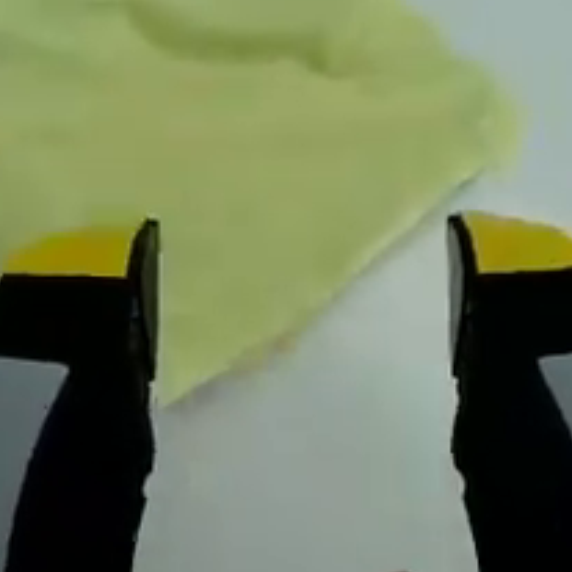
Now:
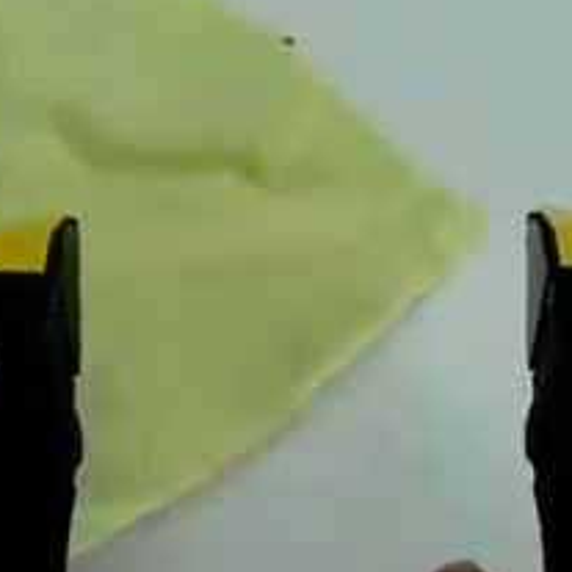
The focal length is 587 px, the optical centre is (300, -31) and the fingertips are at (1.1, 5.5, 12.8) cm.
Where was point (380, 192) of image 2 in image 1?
[435, 82]
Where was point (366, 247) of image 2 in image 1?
[420, 132]
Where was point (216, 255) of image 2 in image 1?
[282, 132]
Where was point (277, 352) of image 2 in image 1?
[338, 221]
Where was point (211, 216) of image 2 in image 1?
[274, 100]
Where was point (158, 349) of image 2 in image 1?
[226, 217]
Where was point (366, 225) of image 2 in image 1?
[420, 112]
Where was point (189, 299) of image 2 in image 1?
[256, 171]
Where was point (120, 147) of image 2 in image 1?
[189, 34]
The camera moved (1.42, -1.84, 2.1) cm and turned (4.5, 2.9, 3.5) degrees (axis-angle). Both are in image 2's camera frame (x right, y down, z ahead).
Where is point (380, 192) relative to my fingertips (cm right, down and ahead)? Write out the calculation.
In image 1: (435, 82)
Lens distortion: too large to triangulate
Estimated depth ≈ 18.4 cm
Right of the camera ≈ 2.7 cm
Down from the camera ≈ 7.4 cm
Offset = (right, down, depth) - fingertips = (2.7, 7.4, 18.4) - (1.1, 5.5, 12.8) = (1.6, 1.9, 5.6) cm
Would the fingertips close on that exact spot? no
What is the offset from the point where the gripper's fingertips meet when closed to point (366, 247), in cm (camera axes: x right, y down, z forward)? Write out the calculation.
In image 1: (420, 132)
Lens distortion: too large to triangulate
Estimated depth ≈ 16.8 cm
Right of the camera ≈ 2.1 cm
Down from the camera ≈ 8.7 cm
Offset = (right, down, depth) - fingertips = (2.1, 8.7, 16.8) - (1.1, 5.5, 12.8) = (1.0, 3.2, 4.0) cm
Would the fingertips close on that exact spot? no
